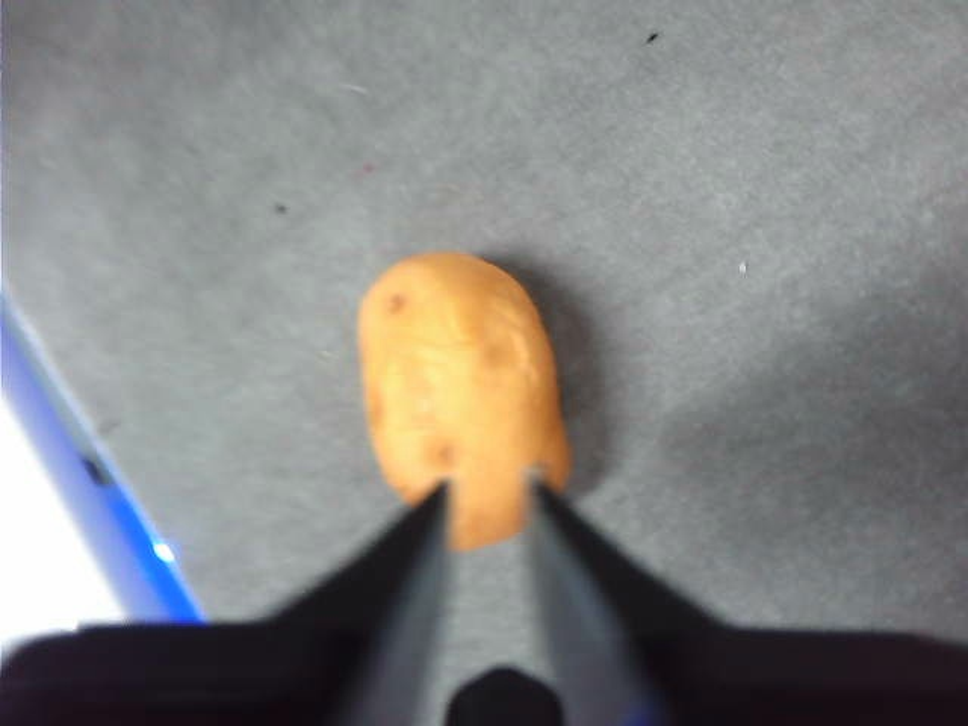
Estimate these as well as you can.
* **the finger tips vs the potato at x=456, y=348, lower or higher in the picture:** lower
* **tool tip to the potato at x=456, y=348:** 6.1 cm
